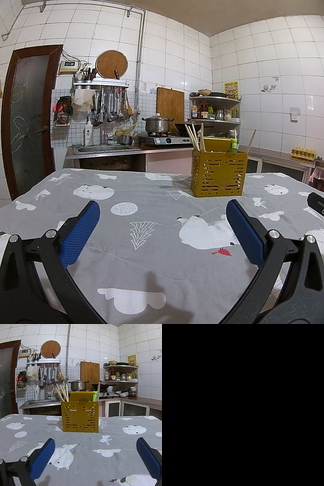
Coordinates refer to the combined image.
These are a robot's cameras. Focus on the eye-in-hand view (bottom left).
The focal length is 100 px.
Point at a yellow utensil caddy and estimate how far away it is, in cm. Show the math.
Pixel: (80, 416)
Edges: (61, 414), (98, 415)
Apparent size = sqrt((98 - 61)^2 + (415 - 414)^2) = 37 px
True size: about 15.0 cm
Depth = focal length * true size / apparent size = 100 * 15.0 / 37 = 40.5 cm
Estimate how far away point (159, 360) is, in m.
1.379
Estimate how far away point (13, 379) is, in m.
1.176
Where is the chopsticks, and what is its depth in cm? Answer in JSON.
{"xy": [65, 395], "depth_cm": 43.9}
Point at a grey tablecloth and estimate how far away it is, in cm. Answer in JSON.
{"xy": [88, 464], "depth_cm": 22.0}
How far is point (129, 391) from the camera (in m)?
2.060
